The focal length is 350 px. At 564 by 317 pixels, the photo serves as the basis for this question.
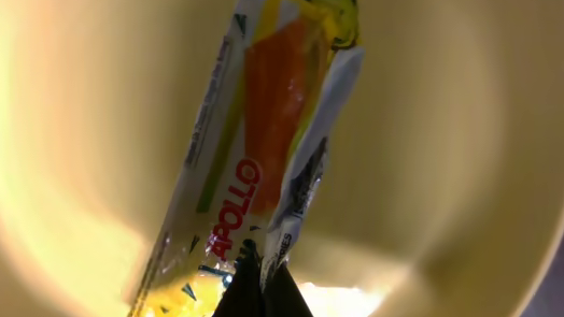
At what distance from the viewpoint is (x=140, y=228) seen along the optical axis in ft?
0.371

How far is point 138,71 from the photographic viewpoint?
107mm

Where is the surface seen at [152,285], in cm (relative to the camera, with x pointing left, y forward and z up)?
(4.3, 11.1, -4.2)

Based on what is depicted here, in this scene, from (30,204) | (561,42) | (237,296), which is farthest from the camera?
(30,204)

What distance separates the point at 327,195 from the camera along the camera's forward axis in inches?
4.19

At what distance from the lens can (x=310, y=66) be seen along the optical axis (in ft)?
0.307

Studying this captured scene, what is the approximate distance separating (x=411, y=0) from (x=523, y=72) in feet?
0.115

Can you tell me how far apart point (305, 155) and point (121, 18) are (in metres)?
0.070

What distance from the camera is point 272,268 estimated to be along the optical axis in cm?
8.9

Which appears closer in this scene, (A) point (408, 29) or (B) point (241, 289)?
(B) point (241, 289)

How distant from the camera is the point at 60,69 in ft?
0.349

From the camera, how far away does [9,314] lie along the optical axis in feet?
0.374

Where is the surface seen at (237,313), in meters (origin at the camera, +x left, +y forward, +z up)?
(0.009, 0.066, -0.030)

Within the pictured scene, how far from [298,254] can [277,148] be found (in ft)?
0.116

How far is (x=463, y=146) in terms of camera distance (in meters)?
0.102

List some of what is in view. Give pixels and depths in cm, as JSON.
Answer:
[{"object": "green-and-orange snack wrapper", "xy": [264, 128], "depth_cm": 9.7}, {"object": "round yellow plate", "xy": [55, 128], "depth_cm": 11.0}]

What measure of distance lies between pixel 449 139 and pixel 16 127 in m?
0.137

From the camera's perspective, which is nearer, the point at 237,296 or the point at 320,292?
the point at 237,296
